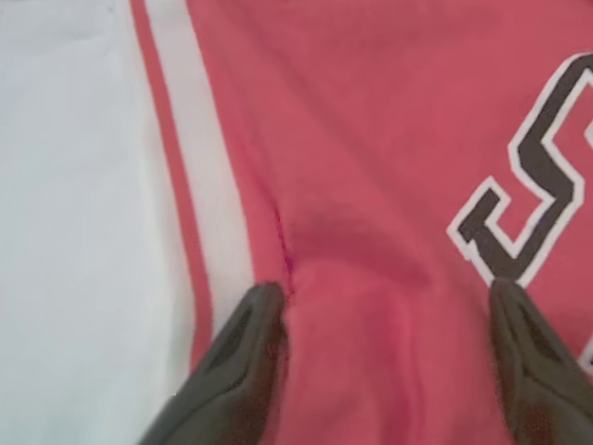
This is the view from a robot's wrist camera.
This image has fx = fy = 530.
Q1. Along the viewing direction, how far away is the surface at (307, 90)?
A1. about 134 millimeters

Q2. Along the viewing direction, how far away is the surface at (428, 282)?
A2. about 98 millimeters

Q3. Along the viewing direction, how far away is the surface at (323, 418)?
A3. about 85 millimeters

Q4. Along the viewing direction, how far away is the surface at (96, 297)?
A4. about 111 millimeters

